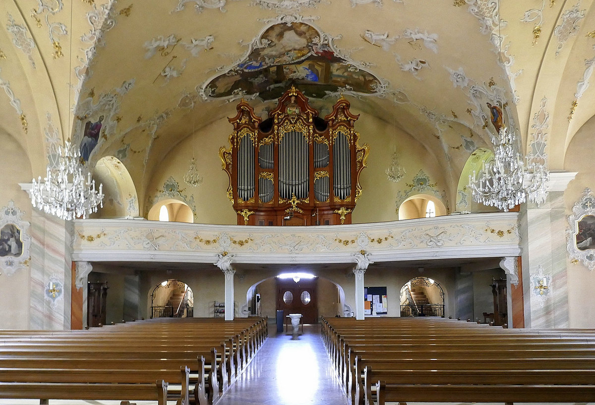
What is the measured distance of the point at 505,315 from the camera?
20.0 meters

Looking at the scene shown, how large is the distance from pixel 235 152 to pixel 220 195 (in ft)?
9.71

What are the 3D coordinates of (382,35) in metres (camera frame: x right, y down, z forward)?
(2.57, -5.06, 16.95)

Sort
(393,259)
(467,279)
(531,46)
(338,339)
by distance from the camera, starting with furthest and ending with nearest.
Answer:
(467,279) > (393,259) > (531,46) > (338,339)

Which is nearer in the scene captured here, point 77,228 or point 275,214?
point 77,228

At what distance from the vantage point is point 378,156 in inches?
915

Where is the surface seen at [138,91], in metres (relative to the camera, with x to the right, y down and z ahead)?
(-5.14, -3.57, 17.98)

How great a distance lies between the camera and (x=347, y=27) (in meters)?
17.0

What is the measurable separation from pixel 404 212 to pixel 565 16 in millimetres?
16221

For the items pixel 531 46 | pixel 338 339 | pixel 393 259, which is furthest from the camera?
pixel 393 259

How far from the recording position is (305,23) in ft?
56.6

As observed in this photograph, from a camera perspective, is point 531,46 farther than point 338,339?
Yes

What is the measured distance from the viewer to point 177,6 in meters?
14.9

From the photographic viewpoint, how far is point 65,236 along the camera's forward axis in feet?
54.1

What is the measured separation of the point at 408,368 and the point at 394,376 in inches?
24.3

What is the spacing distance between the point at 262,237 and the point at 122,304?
24.8 ft

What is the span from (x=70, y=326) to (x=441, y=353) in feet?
39.8

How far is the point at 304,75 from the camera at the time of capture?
21.3 m

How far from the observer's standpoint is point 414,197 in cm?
2361

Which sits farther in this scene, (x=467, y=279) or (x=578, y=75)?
(x=467, y=279)

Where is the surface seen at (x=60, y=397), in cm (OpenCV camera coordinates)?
(-241, 198, 567)

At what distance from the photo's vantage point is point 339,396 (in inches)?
371

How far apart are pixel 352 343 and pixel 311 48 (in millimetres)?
11864
